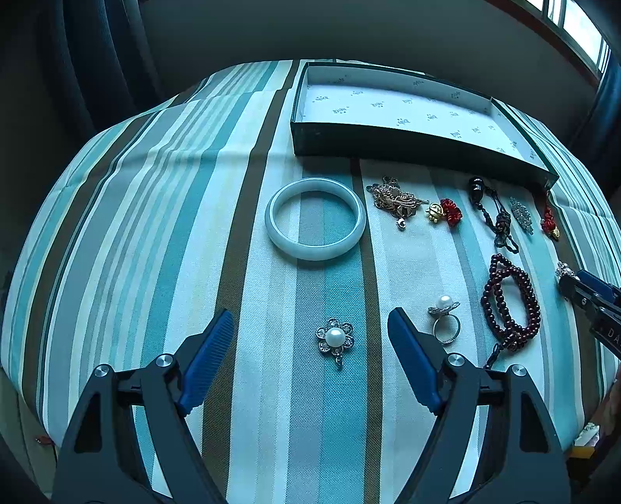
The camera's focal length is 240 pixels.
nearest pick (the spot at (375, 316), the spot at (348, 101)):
The spot at (375, 316).
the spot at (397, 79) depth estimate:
284 mm.
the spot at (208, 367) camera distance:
81 mm.
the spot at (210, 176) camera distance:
195 mm.
